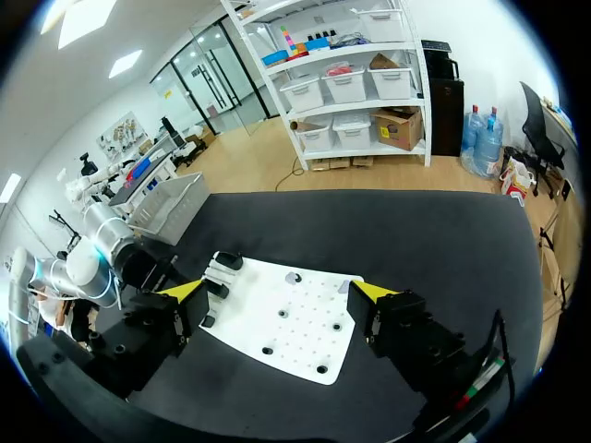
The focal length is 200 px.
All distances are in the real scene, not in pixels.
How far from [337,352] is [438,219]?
0.850 ft

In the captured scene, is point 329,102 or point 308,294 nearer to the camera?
point 308,294

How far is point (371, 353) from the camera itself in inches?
7.01

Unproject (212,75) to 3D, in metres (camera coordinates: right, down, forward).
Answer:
(-1.439, -2.843, 3.026)

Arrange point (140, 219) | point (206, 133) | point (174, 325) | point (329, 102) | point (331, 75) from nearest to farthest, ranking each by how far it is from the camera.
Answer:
point (174, 325)
point (140, 219)
point (331, 75)
point (329, 102)
point (206, 133)

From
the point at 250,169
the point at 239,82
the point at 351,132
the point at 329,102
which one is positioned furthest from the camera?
the point at 239,82

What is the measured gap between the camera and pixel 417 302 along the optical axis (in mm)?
63

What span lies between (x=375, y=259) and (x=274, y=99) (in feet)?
4.859

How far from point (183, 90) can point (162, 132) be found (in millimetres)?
1144

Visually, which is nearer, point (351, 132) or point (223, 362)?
point (223, 362)

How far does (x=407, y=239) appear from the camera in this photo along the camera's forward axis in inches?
10.19

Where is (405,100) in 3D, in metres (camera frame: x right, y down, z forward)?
(0.827, -0.780, 0.962)

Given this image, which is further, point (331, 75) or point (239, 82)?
point (239, 82)

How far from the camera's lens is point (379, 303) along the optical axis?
7.1 centimetres

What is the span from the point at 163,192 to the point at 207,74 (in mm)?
3787

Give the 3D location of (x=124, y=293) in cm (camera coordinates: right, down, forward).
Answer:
(-52.4, 26.0, 44.1)

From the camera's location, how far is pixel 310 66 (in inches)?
54.77

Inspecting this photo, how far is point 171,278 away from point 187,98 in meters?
4.845

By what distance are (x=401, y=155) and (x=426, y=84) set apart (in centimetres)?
74.2

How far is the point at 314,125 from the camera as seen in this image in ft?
5.150

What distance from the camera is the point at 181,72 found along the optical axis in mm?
3078

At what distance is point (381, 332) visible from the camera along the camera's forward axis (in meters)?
0.065

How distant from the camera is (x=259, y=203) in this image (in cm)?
46.7
